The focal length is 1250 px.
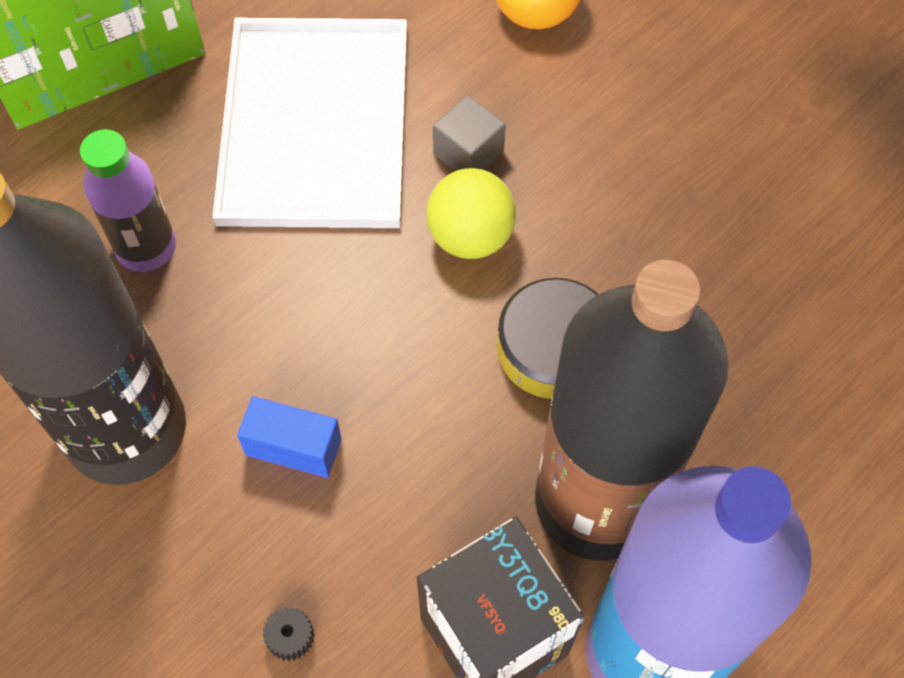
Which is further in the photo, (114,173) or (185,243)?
(185,243)

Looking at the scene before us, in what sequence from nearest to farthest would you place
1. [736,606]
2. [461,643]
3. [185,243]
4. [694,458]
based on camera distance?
[736,606], [461,643], [694,458], [185,243]

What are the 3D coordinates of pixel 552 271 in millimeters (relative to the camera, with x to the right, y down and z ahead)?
(76, -51, 944)

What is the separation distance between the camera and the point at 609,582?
70.7 centimetres

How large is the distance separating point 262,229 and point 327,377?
13.7cm

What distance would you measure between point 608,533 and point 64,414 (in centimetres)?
34.5

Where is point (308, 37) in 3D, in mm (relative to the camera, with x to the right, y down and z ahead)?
(-119, -251, 1037)

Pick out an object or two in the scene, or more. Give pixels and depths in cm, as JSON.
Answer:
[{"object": "box", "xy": [499, 607], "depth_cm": 72.2}, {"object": "block", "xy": [290, 436], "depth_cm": 84.3}]

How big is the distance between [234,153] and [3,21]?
0.193 metres

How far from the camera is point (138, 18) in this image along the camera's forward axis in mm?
963

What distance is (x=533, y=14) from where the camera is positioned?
39.49 inches

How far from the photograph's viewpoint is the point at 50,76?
38.13 inches

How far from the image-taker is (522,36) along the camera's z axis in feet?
3.417

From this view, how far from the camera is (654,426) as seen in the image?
633 mm

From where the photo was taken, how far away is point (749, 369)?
908mm

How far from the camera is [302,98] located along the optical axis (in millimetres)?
1010

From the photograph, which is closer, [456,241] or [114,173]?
[114,173]

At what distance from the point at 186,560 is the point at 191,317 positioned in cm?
18.5
